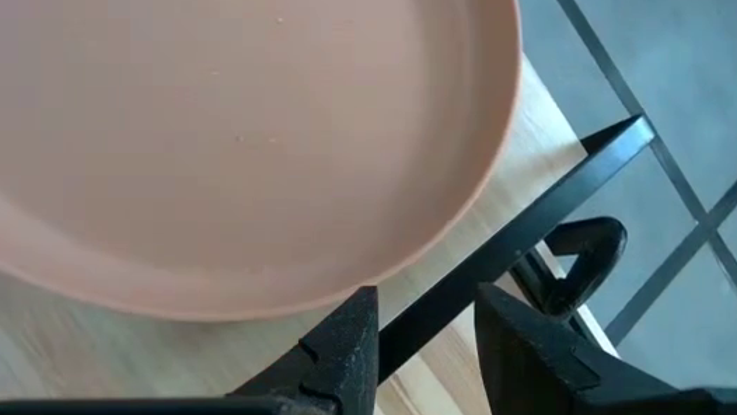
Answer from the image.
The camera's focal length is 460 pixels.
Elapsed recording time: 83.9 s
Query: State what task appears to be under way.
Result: The gripper seems to be positioned near a black bar at the edge of the wooden surface, but the exact task isn't clear.
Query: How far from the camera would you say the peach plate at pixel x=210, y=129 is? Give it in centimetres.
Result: 14.4 centimetres.
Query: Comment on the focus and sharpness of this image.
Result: The image is somewhat soft and slightly blurry, though the main shapes are clear.
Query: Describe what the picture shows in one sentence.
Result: A large round peach-colored plate or tray rests on a light wooden surface beside a black bar, with dark gripper fingers at the bottom and a gray tiled floor beyond.
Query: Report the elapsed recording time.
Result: 83.9 s
